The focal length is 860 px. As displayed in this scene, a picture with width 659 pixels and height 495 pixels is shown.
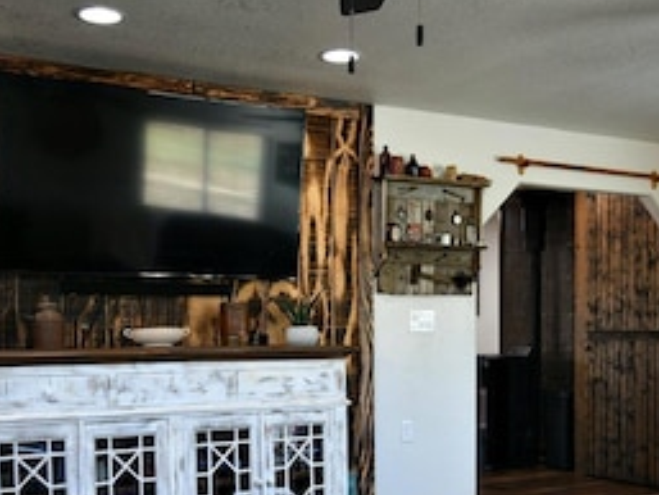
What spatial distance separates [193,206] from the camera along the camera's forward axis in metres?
4.30

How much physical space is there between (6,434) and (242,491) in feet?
3.70

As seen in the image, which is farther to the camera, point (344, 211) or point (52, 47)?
point (344, 211)

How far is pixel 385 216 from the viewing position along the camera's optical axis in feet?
16.3

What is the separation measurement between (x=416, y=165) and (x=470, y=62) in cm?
91

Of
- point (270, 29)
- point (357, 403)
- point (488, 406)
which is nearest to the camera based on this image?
point (270, 29)

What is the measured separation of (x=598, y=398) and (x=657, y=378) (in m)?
0.64

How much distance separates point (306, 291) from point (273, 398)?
2.73 ft

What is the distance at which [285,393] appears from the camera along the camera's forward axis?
4.21 m

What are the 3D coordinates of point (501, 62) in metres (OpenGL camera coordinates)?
(0.82, 0.86, -4.29)

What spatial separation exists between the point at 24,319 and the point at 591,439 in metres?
4.75

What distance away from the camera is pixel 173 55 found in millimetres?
4217

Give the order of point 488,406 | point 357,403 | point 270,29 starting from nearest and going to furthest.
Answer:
point 270,29, point 357,403, point 488,406

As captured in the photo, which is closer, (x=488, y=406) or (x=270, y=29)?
(x=270, y=29)

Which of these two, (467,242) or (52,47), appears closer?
(52,47)

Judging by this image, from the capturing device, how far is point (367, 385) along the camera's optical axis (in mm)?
4903

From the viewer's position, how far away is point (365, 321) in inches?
196

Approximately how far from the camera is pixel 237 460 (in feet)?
13.3

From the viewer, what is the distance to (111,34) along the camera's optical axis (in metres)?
3.91

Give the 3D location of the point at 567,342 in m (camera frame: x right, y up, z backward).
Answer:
(2.04, -0.83, -7.37)

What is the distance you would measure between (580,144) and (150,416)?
11.3 ft

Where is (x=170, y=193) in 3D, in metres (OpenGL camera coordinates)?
(-0.77, 0.25, -4.24)

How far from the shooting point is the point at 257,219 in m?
4.48
